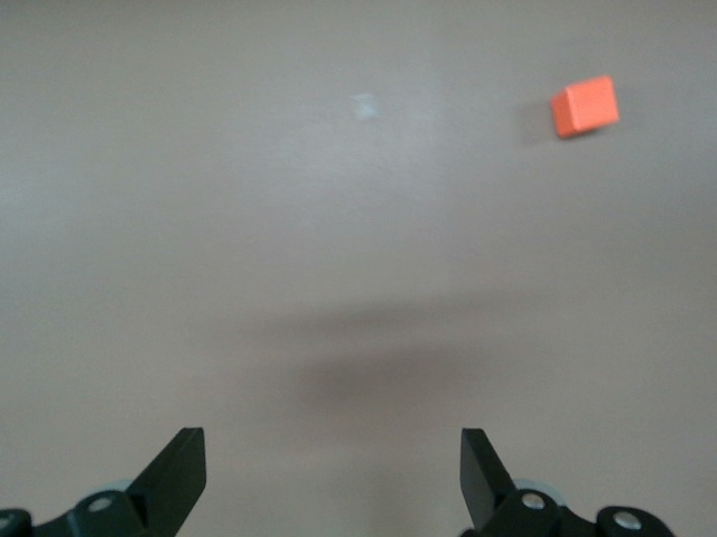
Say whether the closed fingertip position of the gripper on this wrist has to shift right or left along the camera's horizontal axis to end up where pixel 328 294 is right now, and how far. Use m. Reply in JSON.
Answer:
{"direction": "left", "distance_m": 0.034}

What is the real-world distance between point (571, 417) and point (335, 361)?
1.101 ft

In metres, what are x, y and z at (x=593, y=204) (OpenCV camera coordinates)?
(0.296, -0.089, 0.552)

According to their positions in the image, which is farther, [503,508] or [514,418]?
[514,418]

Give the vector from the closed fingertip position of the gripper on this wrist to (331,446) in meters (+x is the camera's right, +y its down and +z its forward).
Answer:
(-0.033, 0.183, 0.447)

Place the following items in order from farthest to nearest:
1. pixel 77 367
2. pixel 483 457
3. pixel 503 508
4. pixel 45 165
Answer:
pixel 77 367 → pixel 45 165 → pixel 483 457 → pixel 503 508

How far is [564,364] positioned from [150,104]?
2.099 feet

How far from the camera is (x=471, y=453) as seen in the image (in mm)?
133

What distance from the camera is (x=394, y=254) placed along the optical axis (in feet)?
1.865

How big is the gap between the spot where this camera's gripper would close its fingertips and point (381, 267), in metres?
0.415

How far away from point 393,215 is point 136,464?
514mm

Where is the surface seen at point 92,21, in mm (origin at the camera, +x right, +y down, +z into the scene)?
(-334, -313, 534)

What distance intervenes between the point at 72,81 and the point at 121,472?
1.775 ft

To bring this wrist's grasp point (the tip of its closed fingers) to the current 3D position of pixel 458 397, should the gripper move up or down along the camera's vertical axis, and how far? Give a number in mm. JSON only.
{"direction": "down", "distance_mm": 109}

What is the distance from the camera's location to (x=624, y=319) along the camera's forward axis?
57.3cm

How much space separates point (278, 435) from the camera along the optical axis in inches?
24.05

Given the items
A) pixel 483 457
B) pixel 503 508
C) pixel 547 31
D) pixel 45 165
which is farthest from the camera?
pixel 45 165

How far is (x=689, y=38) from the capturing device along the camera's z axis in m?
0.520

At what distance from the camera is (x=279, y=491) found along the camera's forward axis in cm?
62.4

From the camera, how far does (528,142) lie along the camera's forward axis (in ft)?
1.782

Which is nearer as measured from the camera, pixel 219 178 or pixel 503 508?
pixel 503 508

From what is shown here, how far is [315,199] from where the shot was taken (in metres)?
0.560

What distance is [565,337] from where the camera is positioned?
57.9 centimetres

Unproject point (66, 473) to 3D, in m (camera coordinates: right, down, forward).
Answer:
(-0.431, 0.293, 0.629)

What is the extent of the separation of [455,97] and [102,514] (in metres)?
0.546

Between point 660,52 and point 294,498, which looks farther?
point 294,498

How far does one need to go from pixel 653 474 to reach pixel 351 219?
55.4 cm
